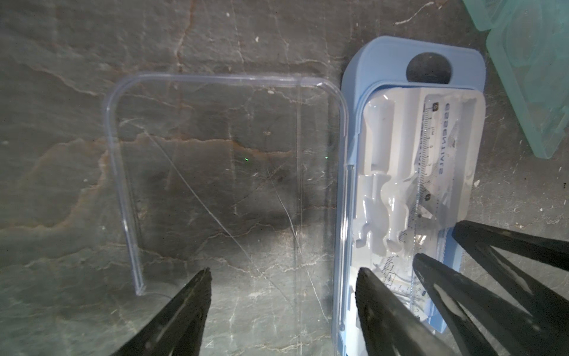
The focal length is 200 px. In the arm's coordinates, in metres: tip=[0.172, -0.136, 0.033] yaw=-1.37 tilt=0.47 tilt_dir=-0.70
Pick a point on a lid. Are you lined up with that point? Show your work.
Lid: at (224, 147)
Going straight down, the gripper lands at: (269, 256)
Error right in the picture ≈ -0.022 m
Error up in the picture ≈ 0.061 m
Picture right, in the arm's axes = (cos(yaw), sin(yaw)) = (cos(-1.37), sin(-1.37)) = (0.199, -0.980)
Picture up, in the arm's axes = (-sin(yaw), cos(yaw)) = (0.980, 0.199)
Move = error right * picture right + error up * picture up = -0.022 * (0.199, -0.980) + 0.061 * (0.980, 0.199) = (0.055, 0.034) m
New position = tip + move = (0.172, -0.136) + (0.055, 0.034) = (0.227, -0.102) m
Length of the move = sqrt(0.055^2 + 0.034^2) = 0.065 m
Lined up (within 0.02 m)? 0.065 >= 0.02, so no
